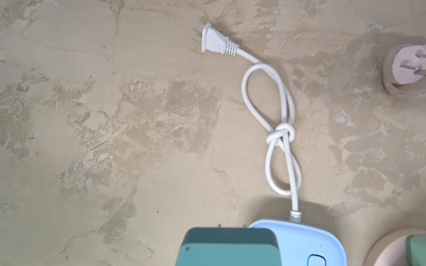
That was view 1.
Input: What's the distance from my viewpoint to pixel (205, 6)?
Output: The distance between the lens and pixel (205, 6) is 367mm.
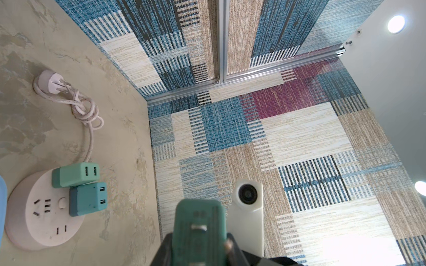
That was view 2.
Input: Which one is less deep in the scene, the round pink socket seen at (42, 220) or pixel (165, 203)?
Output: Comparing how far the round pink socket seen at (42, 220) and pixel (165, 203) are from the camera, the nearer is the round pink socket seen at (42, 220).
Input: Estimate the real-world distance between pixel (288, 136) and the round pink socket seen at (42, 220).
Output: Pixel (288, 136) and the round pink socket seen at (42, 220) sit about 764mm from each other.
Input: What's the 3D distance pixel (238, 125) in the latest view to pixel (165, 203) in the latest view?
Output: The vector from pixel (238, 125) in the latest view to pixel (165, 203) in the latest view has a length of 443mm.
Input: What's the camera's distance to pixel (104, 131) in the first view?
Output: The scene depth at pixel (104, 131) in the first view is 373mm.
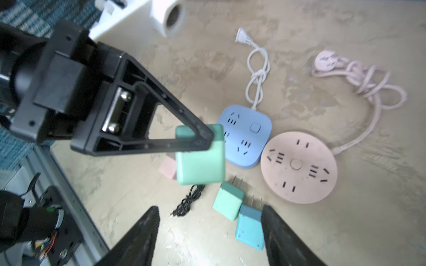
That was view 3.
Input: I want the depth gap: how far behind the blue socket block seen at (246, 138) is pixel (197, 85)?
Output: The depth gap between the blue socket block seen at (246, 138) and the farther pixel (197, 85) is 129mm.
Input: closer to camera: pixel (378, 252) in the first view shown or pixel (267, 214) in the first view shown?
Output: Looking at pixel (378, 252) in the first view shown and pixel (267, 214) in the first view shown, the camera sits closer to pixel (378, 252) in the first view shown.
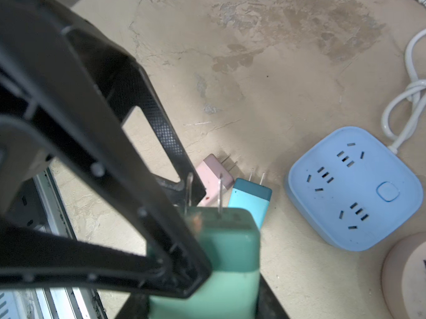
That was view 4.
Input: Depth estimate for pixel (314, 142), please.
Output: The picture puts pixel (314, 142) at a depth of 258mm.
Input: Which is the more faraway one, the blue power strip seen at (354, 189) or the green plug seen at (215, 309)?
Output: Of the blue power strip seen at (354, 189) and the green plug seen at (215, 309), the one sitting further away is the blue power strip.
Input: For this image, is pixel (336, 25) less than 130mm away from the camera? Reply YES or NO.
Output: NO
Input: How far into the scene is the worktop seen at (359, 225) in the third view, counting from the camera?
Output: The range from the camera to the worktop seen at (359, 225) in the third view is 197mm.
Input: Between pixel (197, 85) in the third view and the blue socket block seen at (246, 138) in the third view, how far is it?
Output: Measured point to point, the blue socket block seen at (246, 138) in the third view and pixel (197, 85) in the third view are 202mm apart.
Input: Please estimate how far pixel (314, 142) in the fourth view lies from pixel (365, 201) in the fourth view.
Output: distance from pixel (314, 142) in the fourth view to pixel (365, 201) in the fourth view is roughly 81mm
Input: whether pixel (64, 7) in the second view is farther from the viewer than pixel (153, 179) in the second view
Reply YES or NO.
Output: NO
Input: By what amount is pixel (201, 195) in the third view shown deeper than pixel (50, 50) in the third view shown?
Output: Pixel (201, 195) in the third view shown sits deeper in the scene than pixel (50, 50) in the third view shown, by 197mm.
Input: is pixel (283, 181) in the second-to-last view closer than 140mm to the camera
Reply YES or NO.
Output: NO
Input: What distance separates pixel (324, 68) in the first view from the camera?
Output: Looking through the camera, pixel (324, 68) in the first view is about 305mm away.
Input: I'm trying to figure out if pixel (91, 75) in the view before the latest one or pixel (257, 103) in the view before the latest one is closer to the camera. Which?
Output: Measured from the camera, the closer of pixel (91, 75) in the view before the latest one and pixel (257, 103) in the view before the latest one is pixel (91, 75) in the view before the latest one.
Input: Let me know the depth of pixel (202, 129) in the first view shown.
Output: The z-distance from the camera to pixel (202, 129) in the first view shown is 332mm.
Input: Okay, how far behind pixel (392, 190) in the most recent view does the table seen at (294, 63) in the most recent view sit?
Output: Taking pixel (392, 190) in the most recent view as the reference, the table seen at (294, 63) in the most recent view is farther away by 87mm.
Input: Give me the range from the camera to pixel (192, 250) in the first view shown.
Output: The estimated depth of pixel (192, 250) in the first view shown from the camera is 106mm.
